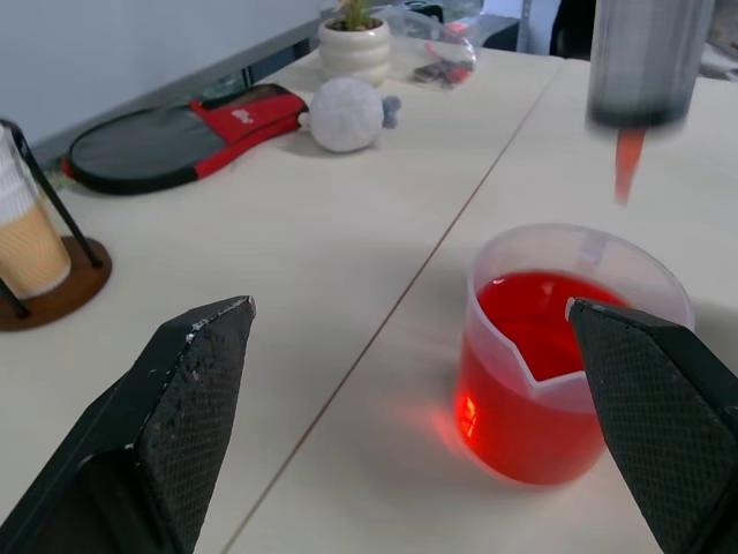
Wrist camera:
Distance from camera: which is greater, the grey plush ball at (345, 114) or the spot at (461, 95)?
the spot at (461, 95)
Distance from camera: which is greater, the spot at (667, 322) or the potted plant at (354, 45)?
the potted plant at (354, 45)
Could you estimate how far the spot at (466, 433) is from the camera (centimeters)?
24.5 cm
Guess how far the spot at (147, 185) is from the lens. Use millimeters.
432 mm
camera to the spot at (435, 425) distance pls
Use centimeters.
26.0 cm
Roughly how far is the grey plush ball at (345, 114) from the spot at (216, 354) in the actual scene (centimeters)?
41.4 cm
